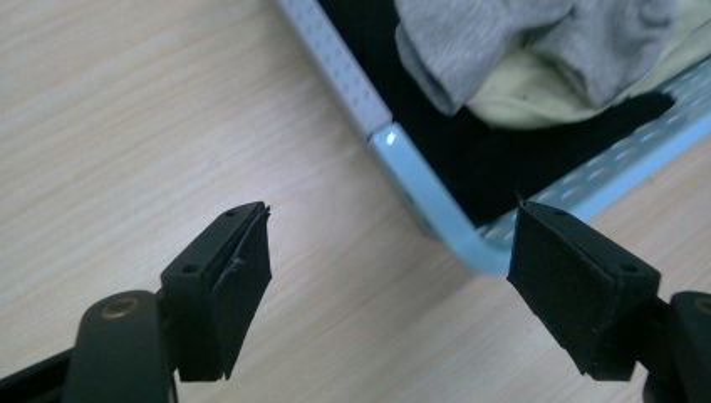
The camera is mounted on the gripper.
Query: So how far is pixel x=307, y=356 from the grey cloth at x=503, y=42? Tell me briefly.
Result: That's roughly 192mm.
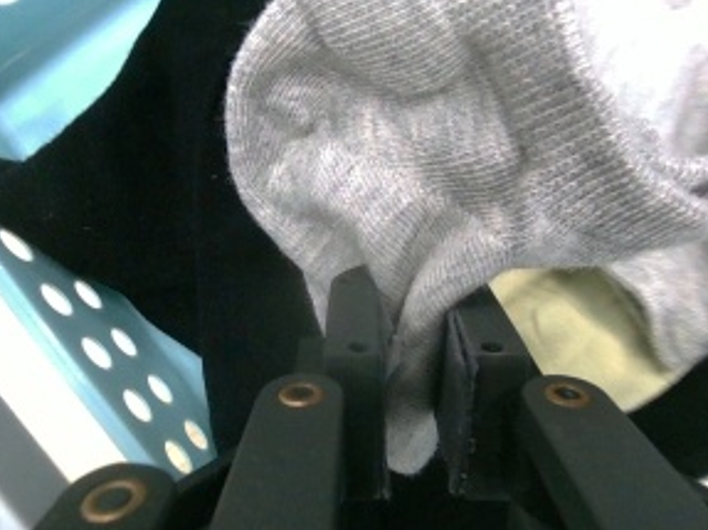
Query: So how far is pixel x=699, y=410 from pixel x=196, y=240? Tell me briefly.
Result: That's roughly 131mm.
